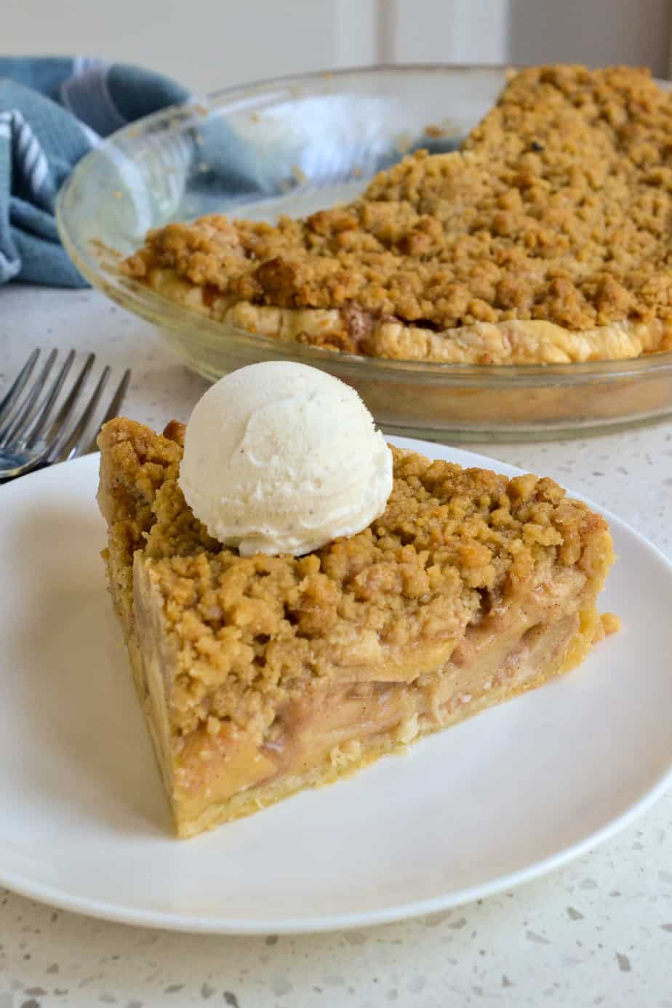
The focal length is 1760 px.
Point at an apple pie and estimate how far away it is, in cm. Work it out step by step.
Location: (337, 620)
Opposite edges: (131, 652), (603, 580)
Apparent size = √((603 − 131)² + (652 − 580)²) = 477 px
Physical size ≈ 10.6 cm
Distance = focal length × physical size / apparent size = 1760 × 10.6 / 477 = 39.1 cm
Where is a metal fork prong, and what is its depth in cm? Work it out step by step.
Location: (49, 402)
Opposite edges: (28, 446), (73, 351)
Apparent size = √((73 − 28)² + (446 − 351)²) = 105 px
Physical size ≈ 3.2 cm
Distance = focal length × physical size / apparent size = 1760 × 3.2 / 105 = 53.6 cm
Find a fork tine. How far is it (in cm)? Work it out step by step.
Location: (81, 423)
Opposite edges: (60, 461), (110, 369)
Apparent size = √((110 − 60)² + (461 − 369)²) = 105 px
Physical size ≈ 3.0 cm
Distance = focal length × physical size / apparent size = 1760 × 3.0 / 105 = 50.3 cm
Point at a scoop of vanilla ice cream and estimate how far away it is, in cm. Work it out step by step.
Location: (284, 460)
Opposite edges: (185, 448), (391, 474)
Apparent size = √((391 − 185)² + (474 − 448)²) = 208 px
Physical size ≈ 4.7 cm
Distance = focal length × physical size / apparent size = 1760 × 4.7 / 208 = 39.8 cm
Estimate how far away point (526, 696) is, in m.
0.410
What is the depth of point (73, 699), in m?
0.400
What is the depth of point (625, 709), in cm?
39.7
